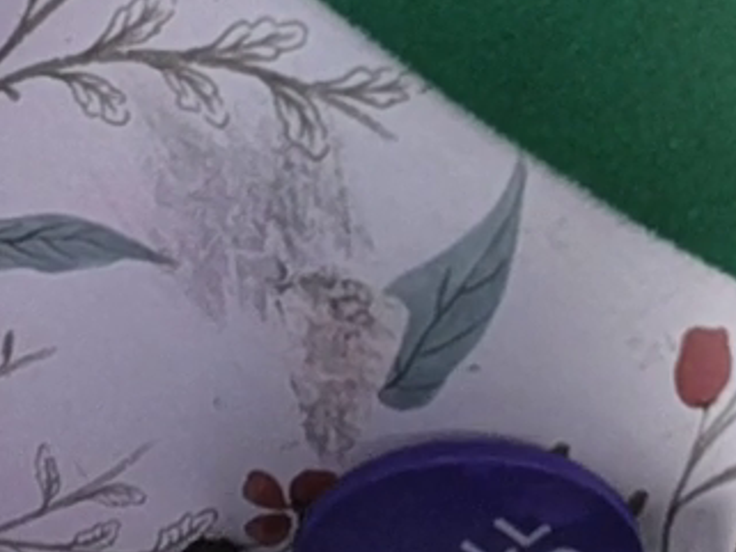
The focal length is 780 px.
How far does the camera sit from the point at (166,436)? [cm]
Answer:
9.6 cm
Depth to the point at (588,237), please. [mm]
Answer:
81 mm
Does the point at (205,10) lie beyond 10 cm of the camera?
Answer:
No
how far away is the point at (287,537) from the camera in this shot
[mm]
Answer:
100 mm
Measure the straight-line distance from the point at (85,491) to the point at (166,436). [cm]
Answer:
1.7 cm
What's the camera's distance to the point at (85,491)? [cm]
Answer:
10.1 cm
